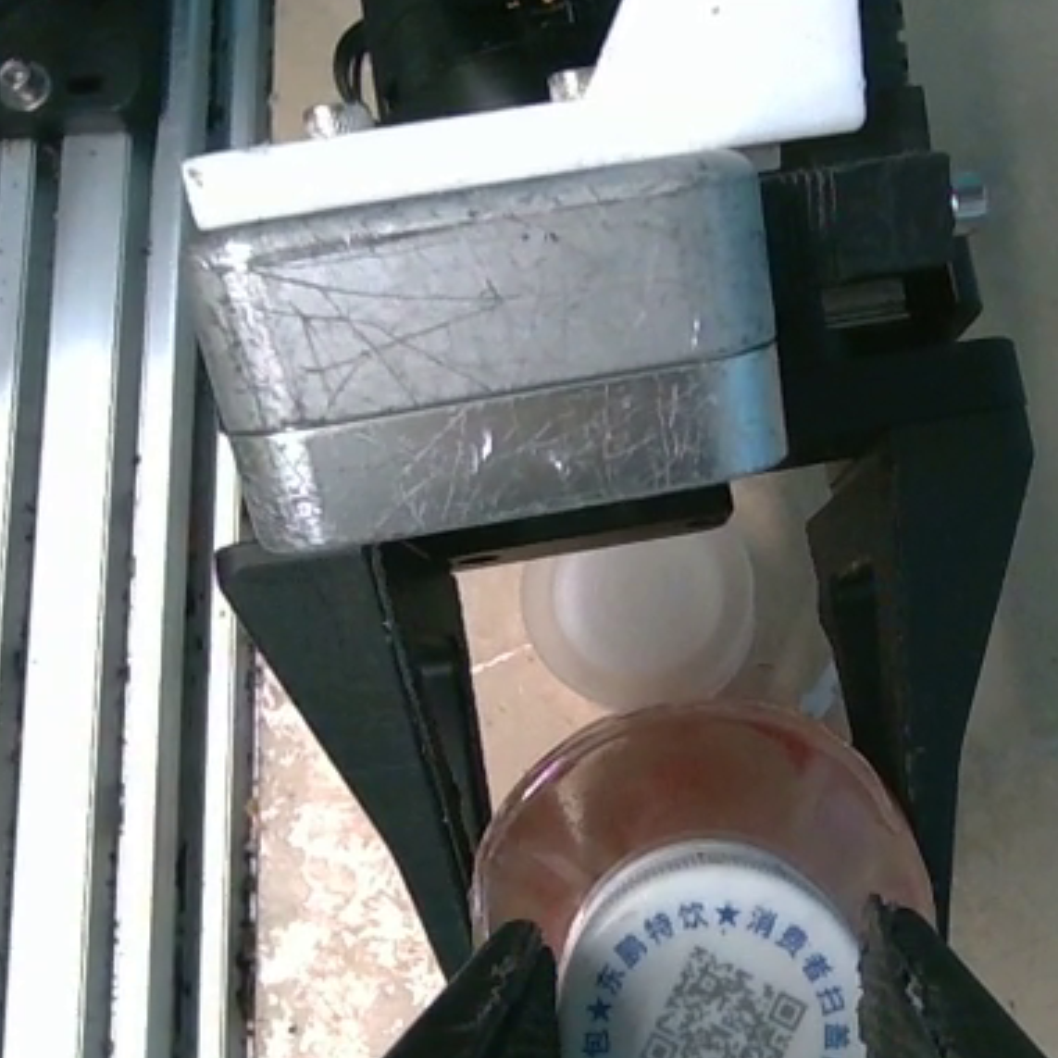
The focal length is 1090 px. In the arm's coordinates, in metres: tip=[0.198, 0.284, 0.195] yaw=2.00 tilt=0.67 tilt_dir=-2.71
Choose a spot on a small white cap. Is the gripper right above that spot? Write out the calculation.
Small white cap: pixel (640, 626)
Spot straight below the gripper: (708, 966)
Gap right in the picture ≈ -0.019 m
Gap up in the picture ≈ 0.060 m
Picture right, in the arm's axes = (cos(yaw), sin(yaw)) = (cos(2.00), sin(2.00)) = (-0.416, 0.909)
Picture up, in the arm's axes = (-sin(yaw), cos(yaw)) = (-0.909, -0.416)
Move = gap right · picture right + gap up · picture up = -0.019 · (-0.416, 0.909) + 0.060 · (-0.909, -0.416) = (-0.047, -0.042) m
Target = tip + move = (0.198, 0.284) + (-0.047, -0.042) = (0.151, 0.242) m
Distance to move = √((-0.047)² + (-0.042)²) = 0.063 m
Lined up (within 0.02 m)? 0.063 ≥ 0.02, so no
